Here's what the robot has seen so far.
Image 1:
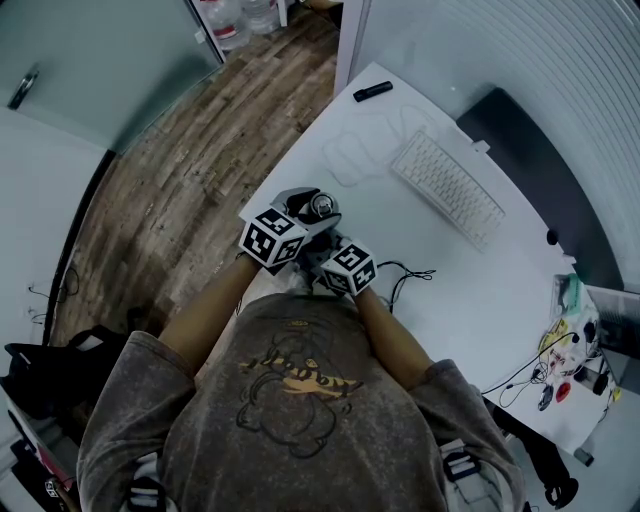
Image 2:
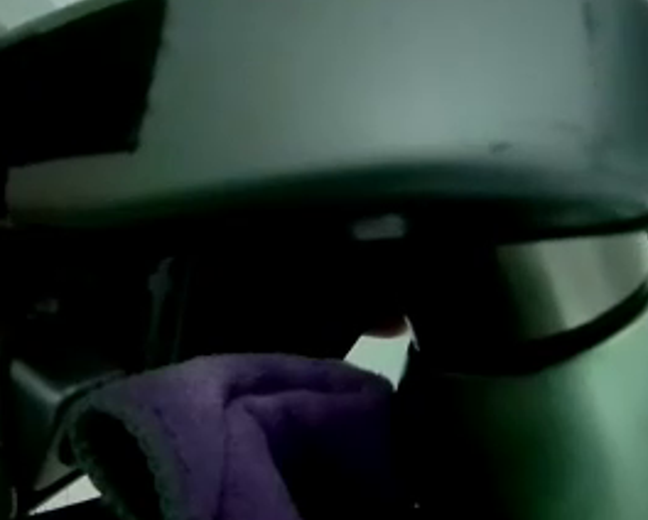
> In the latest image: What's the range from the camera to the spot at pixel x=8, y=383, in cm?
~7.3 cm
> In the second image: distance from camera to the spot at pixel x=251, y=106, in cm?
~3.9 cm
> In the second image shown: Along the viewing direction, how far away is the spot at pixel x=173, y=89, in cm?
~4.0 cm
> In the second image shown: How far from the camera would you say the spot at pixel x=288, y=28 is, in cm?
~3.9 cm
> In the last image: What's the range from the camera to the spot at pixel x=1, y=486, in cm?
~6.9 cm
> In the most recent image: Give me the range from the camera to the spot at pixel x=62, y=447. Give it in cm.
~7.8 cm
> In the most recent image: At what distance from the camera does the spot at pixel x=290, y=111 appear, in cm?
~3.9 cm
